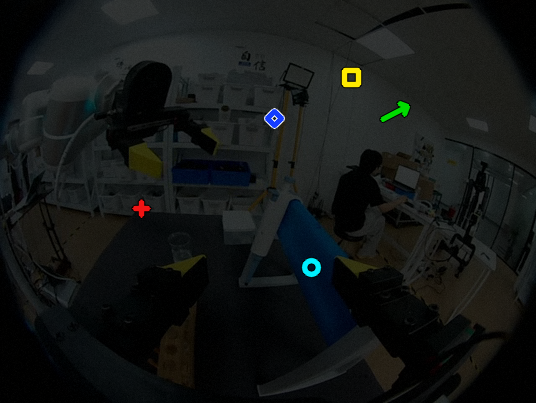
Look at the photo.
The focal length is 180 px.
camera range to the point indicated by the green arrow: 2.54 m
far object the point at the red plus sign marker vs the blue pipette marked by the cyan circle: The point at the red plus sign marker
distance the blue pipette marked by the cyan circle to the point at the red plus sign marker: 2.32 m
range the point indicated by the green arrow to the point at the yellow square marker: 1.58 m
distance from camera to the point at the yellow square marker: 2.17 m
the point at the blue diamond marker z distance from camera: 2.05 m
